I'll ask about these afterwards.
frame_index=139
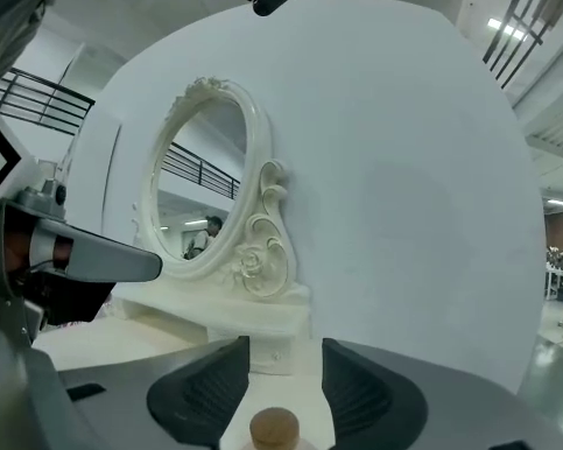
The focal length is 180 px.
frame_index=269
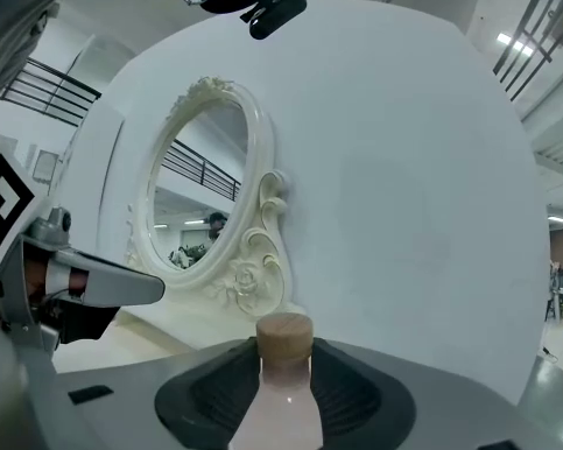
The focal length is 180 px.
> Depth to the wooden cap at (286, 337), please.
8 cm
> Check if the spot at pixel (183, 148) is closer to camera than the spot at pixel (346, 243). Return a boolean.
False
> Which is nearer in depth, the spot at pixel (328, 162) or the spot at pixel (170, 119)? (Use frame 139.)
The spot at pixel (328, 162)
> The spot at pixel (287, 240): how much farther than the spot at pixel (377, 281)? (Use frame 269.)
8 cm
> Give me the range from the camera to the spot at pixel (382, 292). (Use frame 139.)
31 cm
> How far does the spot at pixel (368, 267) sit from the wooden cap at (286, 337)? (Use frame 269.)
30 cm
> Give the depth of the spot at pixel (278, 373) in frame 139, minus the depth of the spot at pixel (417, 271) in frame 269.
-6 cm
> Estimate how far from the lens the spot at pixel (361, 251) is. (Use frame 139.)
35 cm
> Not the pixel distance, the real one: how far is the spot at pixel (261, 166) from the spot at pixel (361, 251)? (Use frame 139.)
29 cm
